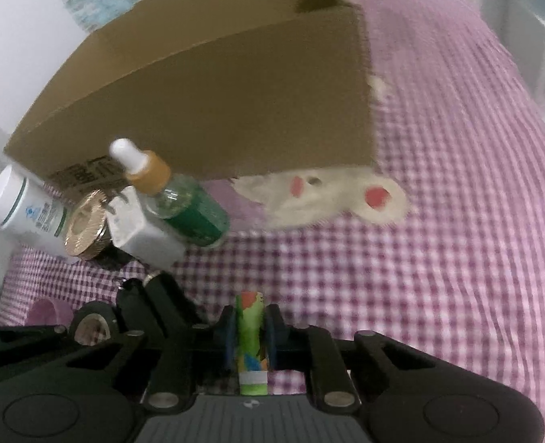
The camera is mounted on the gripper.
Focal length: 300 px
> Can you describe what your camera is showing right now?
A black gripper is at the bottom by a thin green and yellow item, over a purple and white checked cloth with a brown box, a small green bottle with an orange and white top, and other small items at the left.
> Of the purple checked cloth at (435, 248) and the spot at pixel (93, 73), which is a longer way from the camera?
The spot at pixel (93, 73)
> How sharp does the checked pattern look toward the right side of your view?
Blurry and out of focus
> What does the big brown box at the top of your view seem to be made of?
Cardboard
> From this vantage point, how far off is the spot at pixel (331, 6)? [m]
0.259 m
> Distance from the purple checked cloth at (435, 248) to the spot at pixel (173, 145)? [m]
0.175 m
